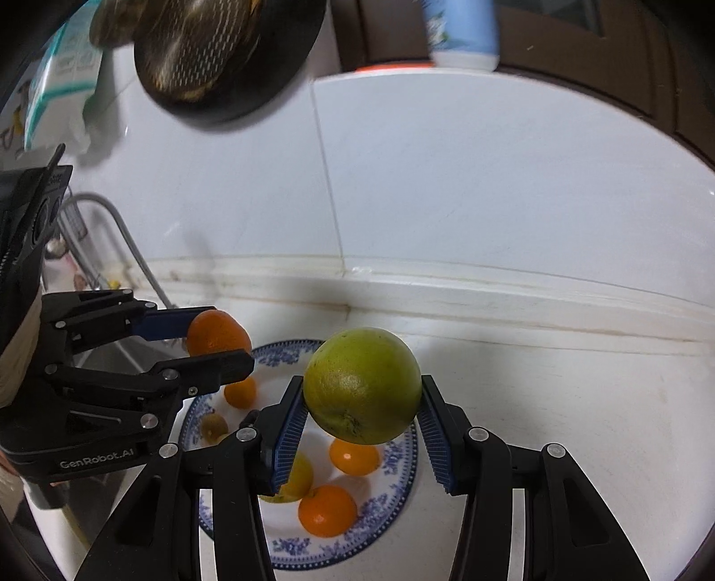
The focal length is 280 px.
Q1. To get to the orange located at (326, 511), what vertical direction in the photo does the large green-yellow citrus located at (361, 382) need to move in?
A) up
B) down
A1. B

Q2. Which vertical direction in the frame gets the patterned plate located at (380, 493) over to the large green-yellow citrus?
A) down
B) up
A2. B

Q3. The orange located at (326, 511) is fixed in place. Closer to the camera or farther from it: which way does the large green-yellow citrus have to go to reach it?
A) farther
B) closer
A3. A

